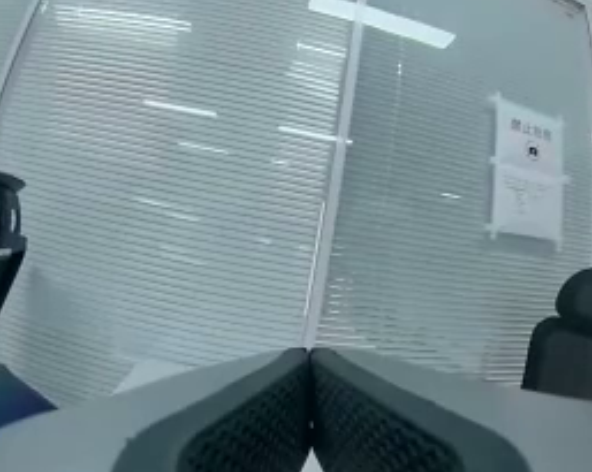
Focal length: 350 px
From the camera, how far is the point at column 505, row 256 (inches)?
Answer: 39.3 inches
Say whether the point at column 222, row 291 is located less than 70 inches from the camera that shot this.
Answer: yes
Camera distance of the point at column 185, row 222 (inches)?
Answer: 35.4 inches
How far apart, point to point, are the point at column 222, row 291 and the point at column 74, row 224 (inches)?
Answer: 17.5 inches
